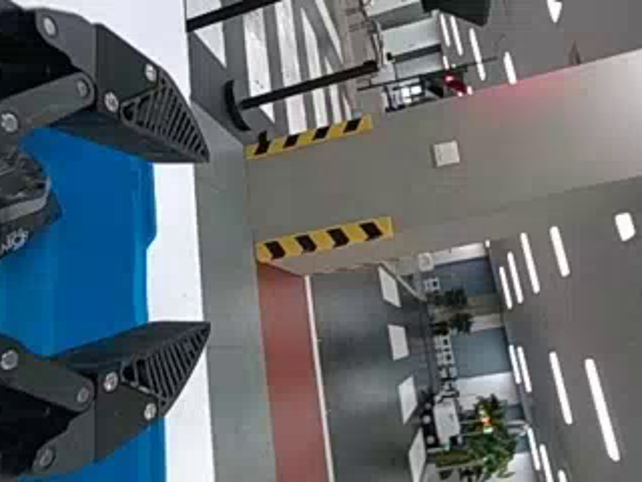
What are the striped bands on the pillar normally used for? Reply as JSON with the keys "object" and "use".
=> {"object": "striped bands", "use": "warning people of a hazard so they don't bump into it"}
Which is nearest the camera out of the spot at (211, 235) and the point @ (21, 205)?
=> point @ (21, 205)
Where along the depth axis is the spot at (245, 231), counting from the camera? I need it in centimetres.
=> 252
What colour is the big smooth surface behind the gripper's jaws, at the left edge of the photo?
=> Blue
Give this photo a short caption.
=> Gripper jaws in a large indoor space, seen sideways
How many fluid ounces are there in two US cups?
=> 16 fluid ounces
